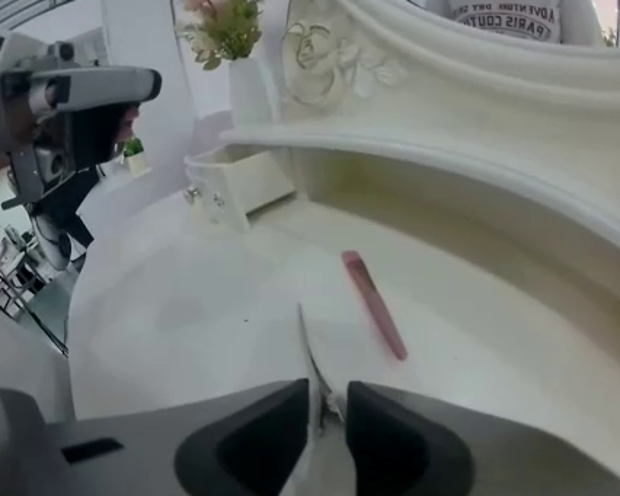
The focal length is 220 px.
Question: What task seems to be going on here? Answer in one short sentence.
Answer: A gripper seems to be tidying small items on a dressing table, perhaps into the open drawer.

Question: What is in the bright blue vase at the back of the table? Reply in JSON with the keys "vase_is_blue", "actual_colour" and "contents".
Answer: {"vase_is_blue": false, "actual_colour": "white", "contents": "flowers"}

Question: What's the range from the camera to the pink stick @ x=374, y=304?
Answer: 14.5 cm

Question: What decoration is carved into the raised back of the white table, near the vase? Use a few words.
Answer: a rose with leaves

